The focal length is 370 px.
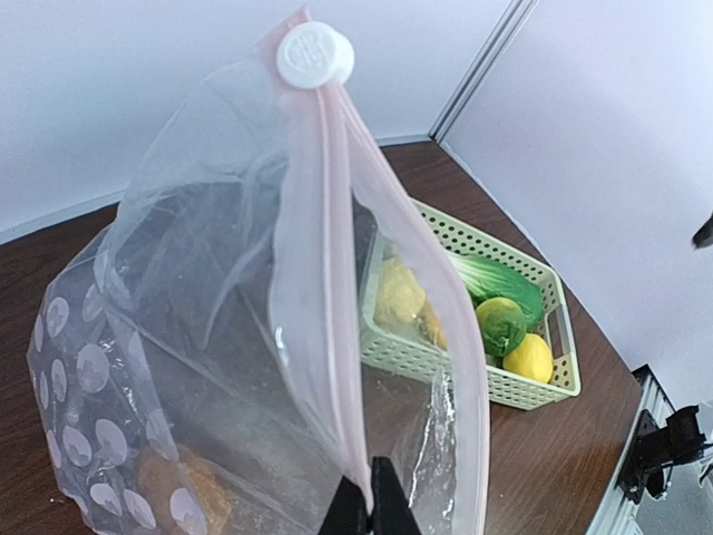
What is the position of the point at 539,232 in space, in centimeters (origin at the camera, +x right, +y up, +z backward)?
(36.5, 9.8, -72.8)

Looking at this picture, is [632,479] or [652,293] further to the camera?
[652,293]

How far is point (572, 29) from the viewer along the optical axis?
1.736 feet

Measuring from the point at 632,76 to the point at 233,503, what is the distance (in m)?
0.825

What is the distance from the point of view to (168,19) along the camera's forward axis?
0.285 metres

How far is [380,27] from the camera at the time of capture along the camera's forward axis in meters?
0.472

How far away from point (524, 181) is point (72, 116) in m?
0.774

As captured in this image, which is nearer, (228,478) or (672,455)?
(228,478)

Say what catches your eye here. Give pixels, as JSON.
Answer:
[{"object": "zipper", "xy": [319, 290]}, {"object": "white slider", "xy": [314, 54]}]

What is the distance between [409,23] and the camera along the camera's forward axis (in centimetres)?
49.5

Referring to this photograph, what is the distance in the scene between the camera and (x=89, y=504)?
0.209m

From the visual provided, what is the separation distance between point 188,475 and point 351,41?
55.5cm

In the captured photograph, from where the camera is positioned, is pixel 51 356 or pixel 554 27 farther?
pixel 554 27

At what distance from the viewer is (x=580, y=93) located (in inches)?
22.42

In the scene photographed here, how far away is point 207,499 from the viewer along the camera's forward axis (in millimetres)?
241

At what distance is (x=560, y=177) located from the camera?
0.659 metres

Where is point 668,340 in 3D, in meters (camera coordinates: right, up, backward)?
(0.609, -0.124, -0.579)
